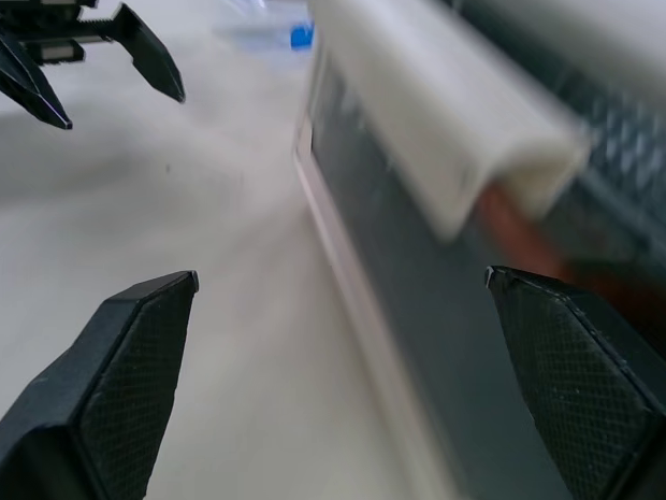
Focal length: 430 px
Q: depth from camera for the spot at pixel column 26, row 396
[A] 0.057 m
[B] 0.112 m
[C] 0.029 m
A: A
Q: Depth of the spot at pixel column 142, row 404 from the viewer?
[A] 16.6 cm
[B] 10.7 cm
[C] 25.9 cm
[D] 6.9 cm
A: D
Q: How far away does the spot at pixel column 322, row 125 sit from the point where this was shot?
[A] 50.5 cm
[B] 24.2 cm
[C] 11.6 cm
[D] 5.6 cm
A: B
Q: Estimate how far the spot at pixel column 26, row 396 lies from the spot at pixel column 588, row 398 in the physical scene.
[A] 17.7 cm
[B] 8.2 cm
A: B
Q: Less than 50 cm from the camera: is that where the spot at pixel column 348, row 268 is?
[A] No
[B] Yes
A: B
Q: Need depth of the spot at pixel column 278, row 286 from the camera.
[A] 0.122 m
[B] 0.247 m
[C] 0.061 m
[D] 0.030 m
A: B
